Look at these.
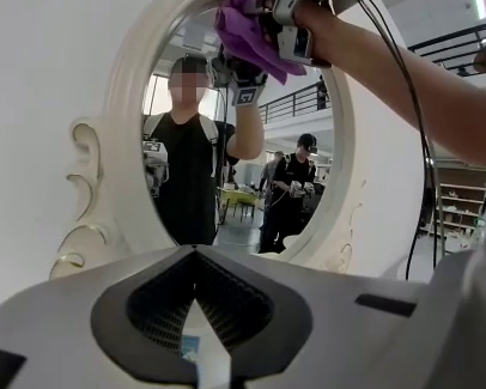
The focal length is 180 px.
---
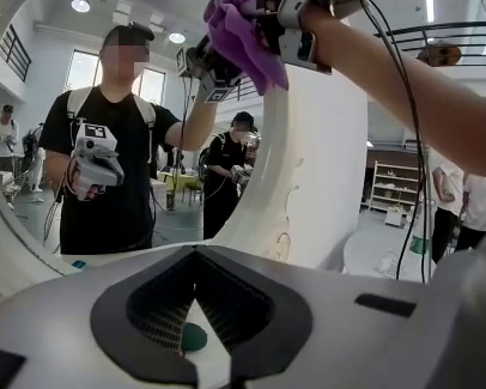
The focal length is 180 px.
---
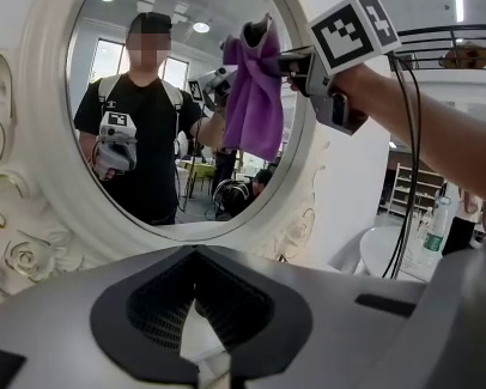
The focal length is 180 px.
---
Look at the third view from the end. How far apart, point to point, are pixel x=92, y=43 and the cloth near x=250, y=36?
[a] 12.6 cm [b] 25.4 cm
[b] 25.4 cm
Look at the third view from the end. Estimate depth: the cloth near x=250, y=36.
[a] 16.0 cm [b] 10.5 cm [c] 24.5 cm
[c] 24.5 cm
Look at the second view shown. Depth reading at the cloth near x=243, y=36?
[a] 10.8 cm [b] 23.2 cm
[b] 23.2 cm
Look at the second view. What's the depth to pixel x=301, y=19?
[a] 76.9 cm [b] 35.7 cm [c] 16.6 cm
[c] 16.6 cm
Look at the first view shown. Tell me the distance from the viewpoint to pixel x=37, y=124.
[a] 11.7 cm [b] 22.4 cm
[a] 11.7 cm
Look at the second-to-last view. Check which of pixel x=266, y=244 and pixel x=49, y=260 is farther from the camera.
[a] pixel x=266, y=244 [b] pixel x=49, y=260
[a] pixel x=266, y=244
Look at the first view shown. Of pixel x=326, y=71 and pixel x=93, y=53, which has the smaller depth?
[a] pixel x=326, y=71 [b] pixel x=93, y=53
[b] pixel x=93, y=53
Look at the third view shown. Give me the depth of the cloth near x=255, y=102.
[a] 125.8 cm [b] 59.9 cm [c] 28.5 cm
[c] 28.5 cm
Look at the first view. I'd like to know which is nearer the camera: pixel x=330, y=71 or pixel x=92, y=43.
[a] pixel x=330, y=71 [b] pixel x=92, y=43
[b] pixel x=92, y=43
